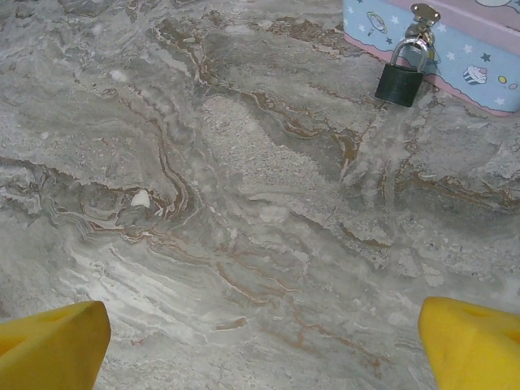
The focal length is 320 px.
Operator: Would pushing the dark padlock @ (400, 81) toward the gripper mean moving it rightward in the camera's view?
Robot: no
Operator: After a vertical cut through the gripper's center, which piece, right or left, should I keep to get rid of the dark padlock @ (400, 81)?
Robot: left
